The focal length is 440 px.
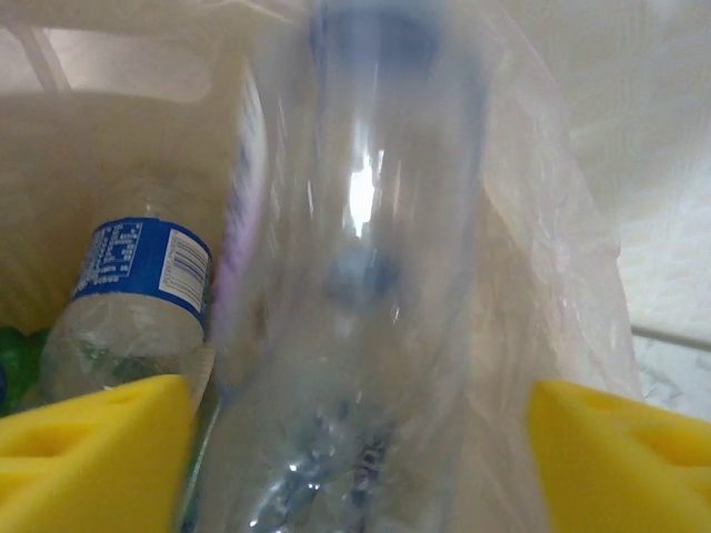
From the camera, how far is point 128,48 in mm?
170

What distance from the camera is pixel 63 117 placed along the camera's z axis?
0.185 metres

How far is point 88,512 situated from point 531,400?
0.084 m

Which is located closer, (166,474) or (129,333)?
(166,474)

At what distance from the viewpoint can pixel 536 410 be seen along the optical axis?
0.092 m

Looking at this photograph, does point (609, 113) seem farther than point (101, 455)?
Yes

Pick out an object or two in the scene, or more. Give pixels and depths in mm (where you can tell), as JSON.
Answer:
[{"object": "clear liner", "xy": [556, 222]}, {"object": "clear plastic bottle", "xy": [356, 278]}, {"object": "blue-labelled bottle", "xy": [139, 294], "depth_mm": 179}]

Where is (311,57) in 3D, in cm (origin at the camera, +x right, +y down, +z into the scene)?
(-1.7, -8.2, 17.1)

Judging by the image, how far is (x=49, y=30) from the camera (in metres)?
0.157

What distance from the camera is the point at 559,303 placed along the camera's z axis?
13.1cm

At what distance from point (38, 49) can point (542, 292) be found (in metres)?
0.199

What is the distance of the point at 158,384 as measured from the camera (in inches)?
3.36

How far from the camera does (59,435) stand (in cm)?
7.3

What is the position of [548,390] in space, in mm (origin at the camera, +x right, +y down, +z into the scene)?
(39, 25, 86)

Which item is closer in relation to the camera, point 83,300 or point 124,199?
point 83,300

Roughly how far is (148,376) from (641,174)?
1.192 ft

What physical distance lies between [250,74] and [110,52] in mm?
54

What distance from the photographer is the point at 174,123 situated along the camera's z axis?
20.3cm
